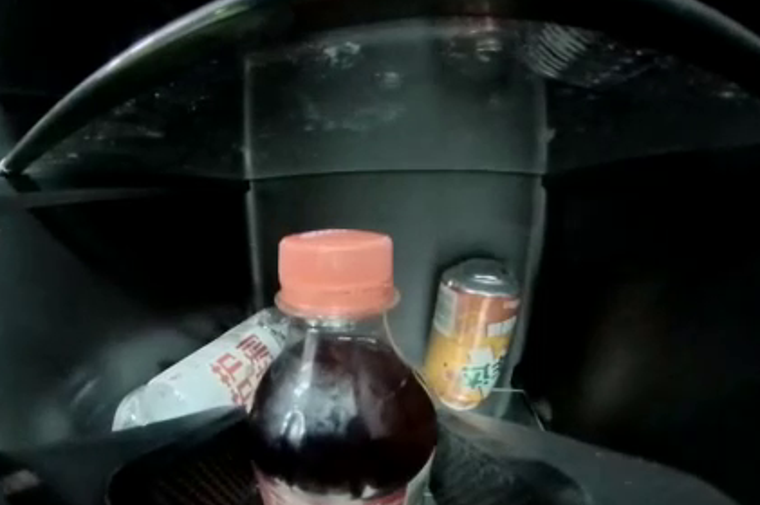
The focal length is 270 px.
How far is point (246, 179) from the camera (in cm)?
25.0
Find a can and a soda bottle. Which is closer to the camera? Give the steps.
Can: pixel (477, 311), depth ≈ 17.8 cm
Soda bottle: pixel (343, 419), depth ≈ 6.4 cm
Comparison: 6.4 < 17.8
Answer: soda bottle
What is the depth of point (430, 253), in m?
0.224
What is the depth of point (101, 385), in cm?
13.3
